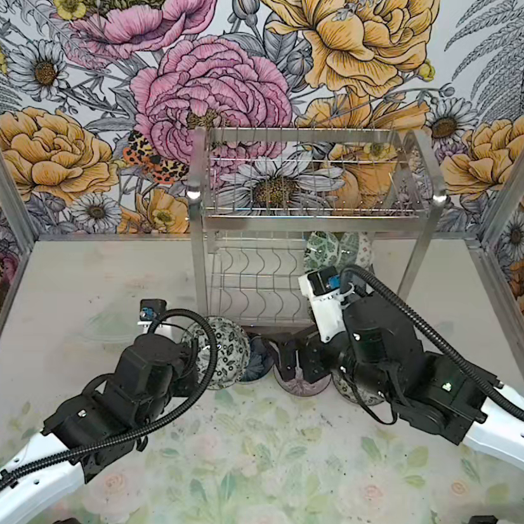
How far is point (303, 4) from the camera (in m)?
0.858
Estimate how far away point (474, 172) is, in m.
1.134
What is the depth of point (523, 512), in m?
0.828
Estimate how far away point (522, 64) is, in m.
0.940
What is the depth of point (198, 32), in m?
0.885
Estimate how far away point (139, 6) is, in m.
0.850
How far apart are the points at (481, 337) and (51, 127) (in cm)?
103.2
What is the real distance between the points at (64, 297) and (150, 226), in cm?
29.0
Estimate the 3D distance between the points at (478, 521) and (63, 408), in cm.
59.7
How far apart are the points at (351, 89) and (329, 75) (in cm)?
5.7
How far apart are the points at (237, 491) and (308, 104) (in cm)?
76.4
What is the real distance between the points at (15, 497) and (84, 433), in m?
0.087
